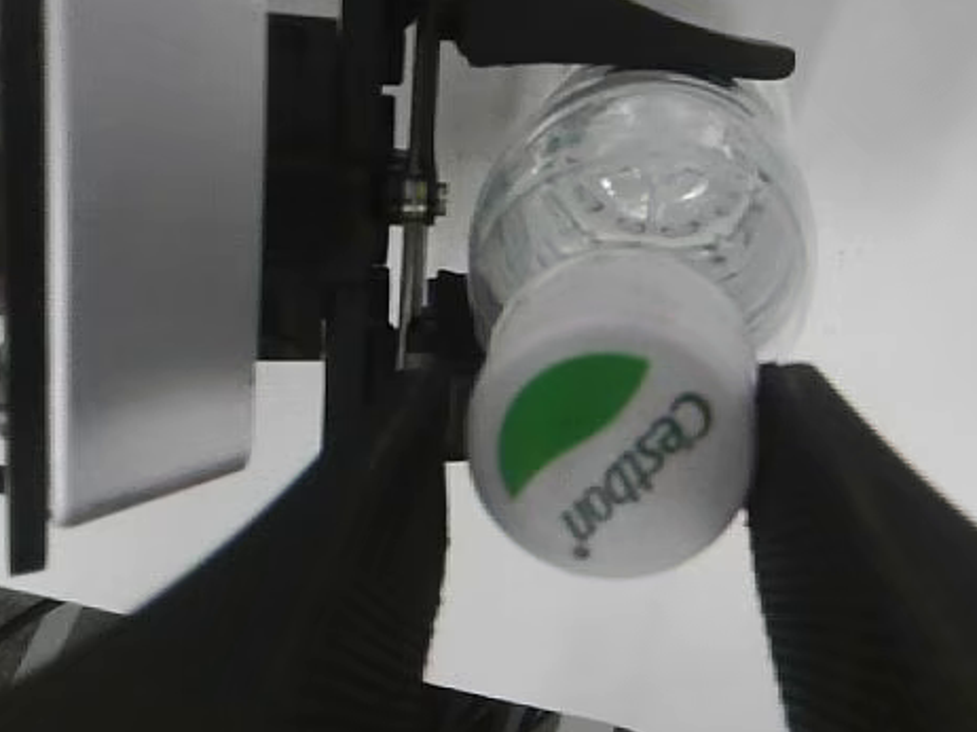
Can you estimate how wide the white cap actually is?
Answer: approx. 3.0cm
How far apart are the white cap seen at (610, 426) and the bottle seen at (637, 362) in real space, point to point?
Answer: approx. 0.8cm
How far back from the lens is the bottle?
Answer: approx. 10.6cm
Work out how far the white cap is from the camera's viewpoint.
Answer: approx. 10.8cm
